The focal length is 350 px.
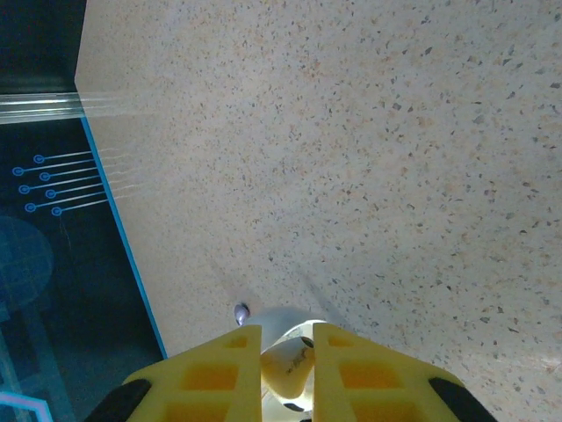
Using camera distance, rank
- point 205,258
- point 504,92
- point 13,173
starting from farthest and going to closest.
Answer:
point 13,173
point 205,258
point 504,92

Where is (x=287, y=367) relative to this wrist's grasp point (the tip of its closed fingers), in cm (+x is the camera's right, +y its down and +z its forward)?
(0.0, 0.6, -0.2)

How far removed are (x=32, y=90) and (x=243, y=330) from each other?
796 millimetres

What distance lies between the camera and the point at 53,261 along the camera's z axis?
2.165ft

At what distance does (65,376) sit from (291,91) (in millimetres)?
690

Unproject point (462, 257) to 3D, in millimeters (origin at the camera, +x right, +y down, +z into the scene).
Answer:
(88, 21, 167)

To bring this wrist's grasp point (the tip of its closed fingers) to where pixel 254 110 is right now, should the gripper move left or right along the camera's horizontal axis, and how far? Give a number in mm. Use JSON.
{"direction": "left", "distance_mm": 23}

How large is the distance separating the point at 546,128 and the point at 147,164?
450 mm

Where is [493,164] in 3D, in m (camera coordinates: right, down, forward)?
(0.091, -0.021, 0.147)

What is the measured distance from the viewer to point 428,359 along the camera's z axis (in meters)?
0.198

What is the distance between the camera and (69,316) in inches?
25.82

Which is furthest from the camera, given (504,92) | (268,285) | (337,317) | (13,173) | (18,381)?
(13,173)

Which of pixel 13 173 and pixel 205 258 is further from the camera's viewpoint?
pixel 13 173

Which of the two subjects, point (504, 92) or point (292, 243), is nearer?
point (504, 92)

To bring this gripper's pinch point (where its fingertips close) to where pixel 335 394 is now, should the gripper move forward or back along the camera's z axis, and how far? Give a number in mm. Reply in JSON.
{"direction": "back", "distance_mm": 35}

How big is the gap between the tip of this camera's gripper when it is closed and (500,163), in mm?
119

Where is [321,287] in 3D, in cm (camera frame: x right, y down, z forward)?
(2.9, 5.4, 25.4)

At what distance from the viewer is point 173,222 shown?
1.477ft

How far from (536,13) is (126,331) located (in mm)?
778

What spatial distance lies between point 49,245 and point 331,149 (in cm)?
66.8

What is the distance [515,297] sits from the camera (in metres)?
0.153

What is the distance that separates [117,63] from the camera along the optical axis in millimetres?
462

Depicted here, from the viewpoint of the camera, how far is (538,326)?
5.86 inches

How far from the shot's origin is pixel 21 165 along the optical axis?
0.665m

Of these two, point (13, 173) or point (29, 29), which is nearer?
point (29, 29)

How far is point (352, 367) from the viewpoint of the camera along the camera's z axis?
70 mm

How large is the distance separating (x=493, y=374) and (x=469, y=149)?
11.3cm
